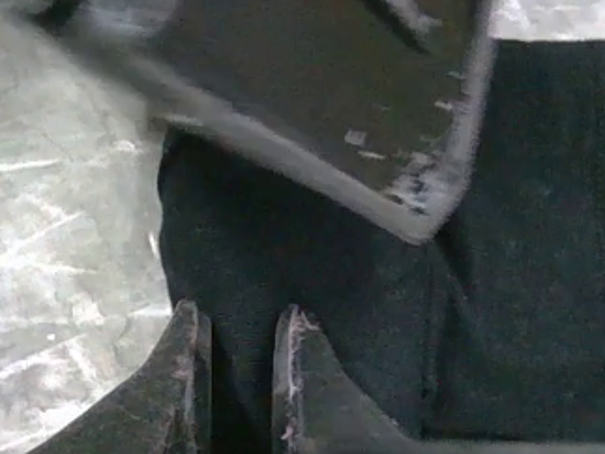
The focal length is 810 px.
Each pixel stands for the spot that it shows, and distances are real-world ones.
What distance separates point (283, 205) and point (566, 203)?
0.217 ft

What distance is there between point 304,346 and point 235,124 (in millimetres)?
46

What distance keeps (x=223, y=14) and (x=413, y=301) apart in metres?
0.095

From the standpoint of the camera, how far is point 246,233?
16.4 centimetres

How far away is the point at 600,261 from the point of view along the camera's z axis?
0.182m

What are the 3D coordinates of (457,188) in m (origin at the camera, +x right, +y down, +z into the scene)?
(0.024, -0.006, 0.128)

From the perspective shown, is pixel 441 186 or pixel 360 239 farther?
pixel 360 239

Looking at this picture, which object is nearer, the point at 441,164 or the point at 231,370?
the point at 441,164

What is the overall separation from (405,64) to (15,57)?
0.350 feet

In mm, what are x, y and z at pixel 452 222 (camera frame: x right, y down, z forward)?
(32, -1, 177)

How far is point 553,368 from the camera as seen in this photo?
0.169 m

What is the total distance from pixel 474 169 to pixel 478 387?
0.158 ft

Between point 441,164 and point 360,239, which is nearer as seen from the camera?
point 441,164

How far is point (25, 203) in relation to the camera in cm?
17.1

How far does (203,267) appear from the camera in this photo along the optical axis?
16.3 centimetres

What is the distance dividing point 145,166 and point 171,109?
10.2 cm

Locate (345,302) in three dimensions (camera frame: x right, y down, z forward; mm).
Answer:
(8, 15, 161)

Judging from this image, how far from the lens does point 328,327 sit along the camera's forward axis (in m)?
0.158

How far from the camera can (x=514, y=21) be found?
20.8cm

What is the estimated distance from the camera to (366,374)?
157 millimetres

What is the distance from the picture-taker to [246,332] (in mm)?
157
